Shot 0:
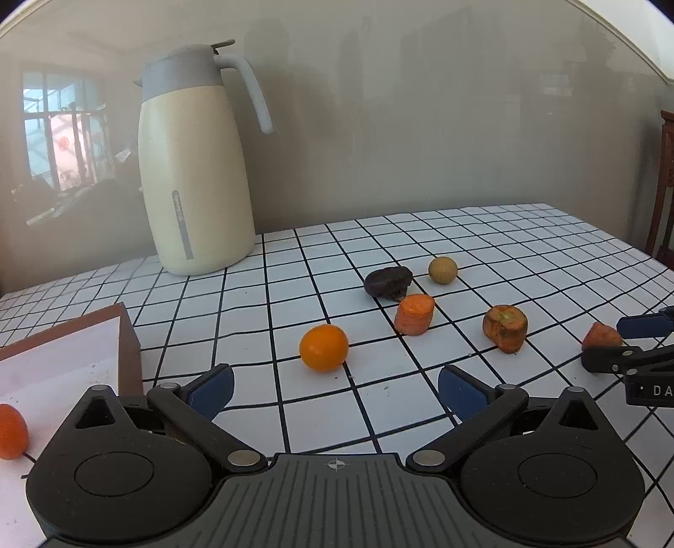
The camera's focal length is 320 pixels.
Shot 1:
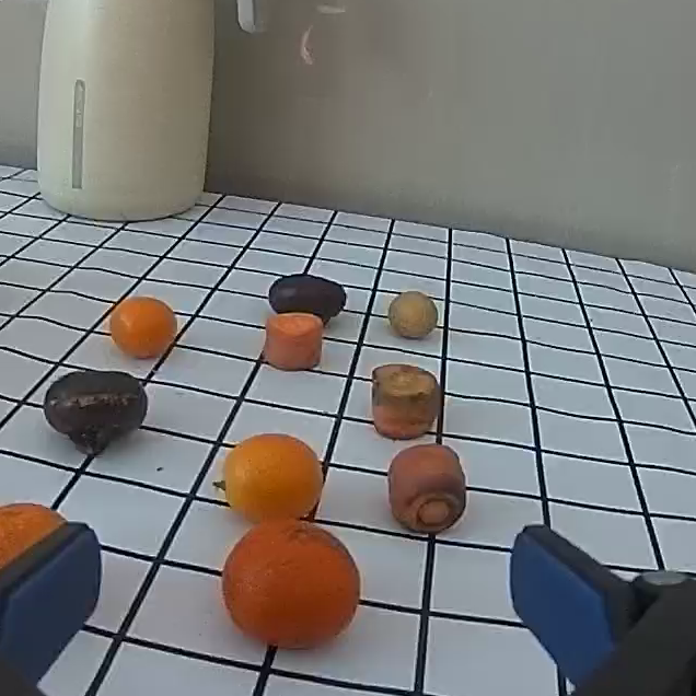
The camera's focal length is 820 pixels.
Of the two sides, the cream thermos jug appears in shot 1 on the left.
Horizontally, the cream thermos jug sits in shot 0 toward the left.
